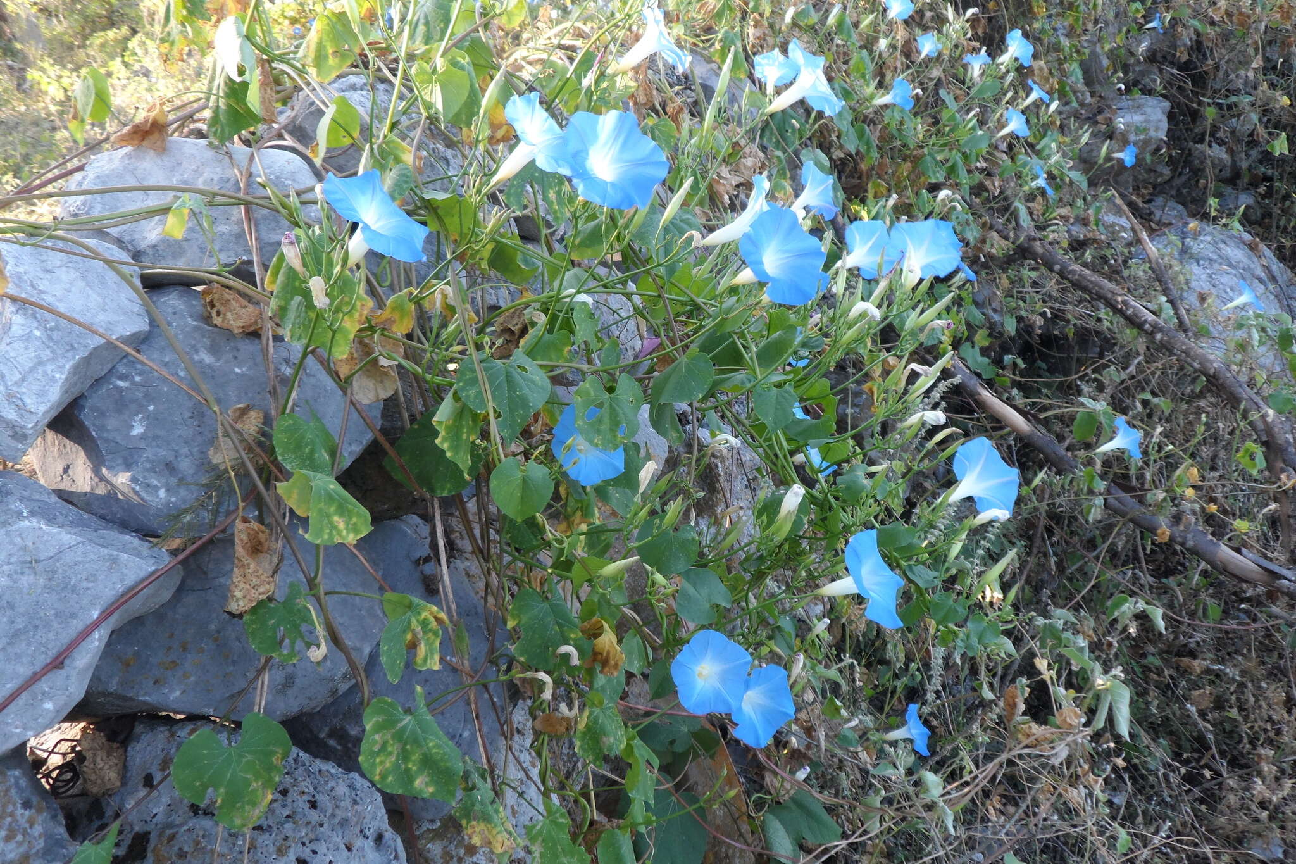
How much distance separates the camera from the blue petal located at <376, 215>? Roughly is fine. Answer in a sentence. The blue petal located at <376, 215> lies at roughly 610 mm from the camera.
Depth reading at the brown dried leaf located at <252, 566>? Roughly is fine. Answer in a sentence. The brown dried leaf located at <252, 566> lies at roughly 670 mm from the camera.
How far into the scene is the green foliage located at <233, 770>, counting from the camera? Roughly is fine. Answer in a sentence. Along the camera's viewing axis, the green foliage located at <233, 770> is 633 mm out.
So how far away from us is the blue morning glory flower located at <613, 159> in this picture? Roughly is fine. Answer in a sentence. In this image, the depth of the blue morning glory flower located at <613, 159> is roughly 683 mm.
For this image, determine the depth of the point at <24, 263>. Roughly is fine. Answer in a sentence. From the lens, the point at <24, 263> is about 687 mm away.
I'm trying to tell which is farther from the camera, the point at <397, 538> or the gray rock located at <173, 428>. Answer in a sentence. Comparing the point at <397, 538> with the gray rock located at <173, 428>, the object at greater depth is the point at <397, 538>.
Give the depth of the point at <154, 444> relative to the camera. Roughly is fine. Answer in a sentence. The distance from the camera to the point at <154, 444> is 707 mm.
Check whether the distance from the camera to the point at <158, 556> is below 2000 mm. yes
